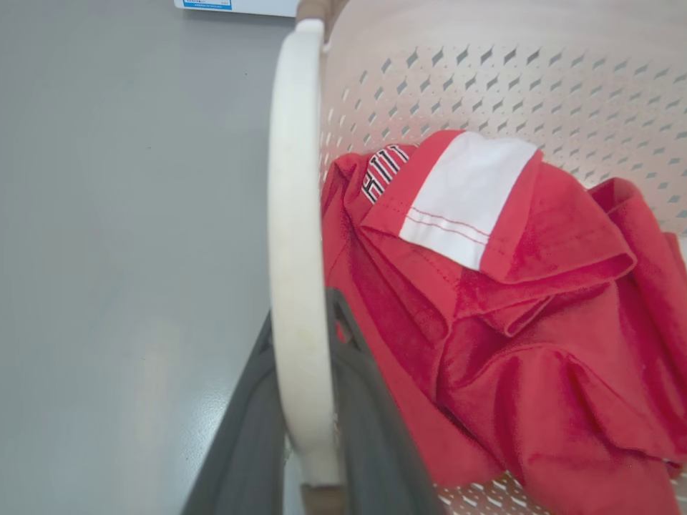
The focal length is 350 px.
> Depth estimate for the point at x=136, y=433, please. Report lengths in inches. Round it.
8 inches
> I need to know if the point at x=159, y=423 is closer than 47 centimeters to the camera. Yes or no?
yes
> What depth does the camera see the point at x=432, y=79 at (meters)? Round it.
0.17 meters
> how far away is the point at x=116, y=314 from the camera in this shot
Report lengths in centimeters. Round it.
22 centimeters
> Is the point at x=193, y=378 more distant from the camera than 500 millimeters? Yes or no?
no
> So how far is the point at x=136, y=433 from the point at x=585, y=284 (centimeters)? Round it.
25 centimeters
